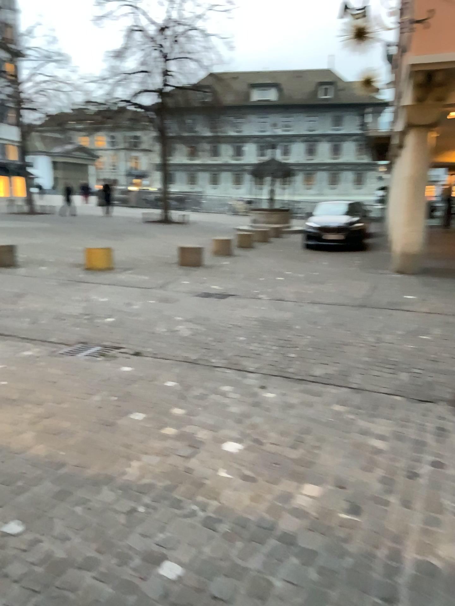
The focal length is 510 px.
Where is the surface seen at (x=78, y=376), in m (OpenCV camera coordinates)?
(-1.14, 0.62, 3.90)

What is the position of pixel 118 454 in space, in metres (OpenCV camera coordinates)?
(-0.57, 0.84, 2.69)

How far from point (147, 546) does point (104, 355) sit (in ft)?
8.62

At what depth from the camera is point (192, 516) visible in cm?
216

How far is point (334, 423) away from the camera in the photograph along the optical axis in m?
3.12

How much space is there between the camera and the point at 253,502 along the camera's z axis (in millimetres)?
2277

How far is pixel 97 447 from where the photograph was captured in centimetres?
276

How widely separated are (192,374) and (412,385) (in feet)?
5.51

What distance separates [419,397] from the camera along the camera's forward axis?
358cm

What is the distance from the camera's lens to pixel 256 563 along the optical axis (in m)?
1.89

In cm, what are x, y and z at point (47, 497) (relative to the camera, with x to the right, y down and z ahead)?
(-81, 91, 229)

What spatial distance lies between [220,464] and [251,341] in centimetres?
232

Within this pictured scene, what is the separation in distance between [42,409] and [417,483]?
2.26m

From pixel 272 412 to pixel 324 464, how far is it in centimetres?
70

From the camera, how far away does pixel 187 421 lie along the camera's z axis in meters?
3.12

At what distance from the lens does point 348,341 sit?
484 cm

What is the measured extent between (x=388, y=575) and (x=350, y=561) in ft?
0.46

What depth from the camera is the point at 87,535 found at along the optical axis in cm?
203
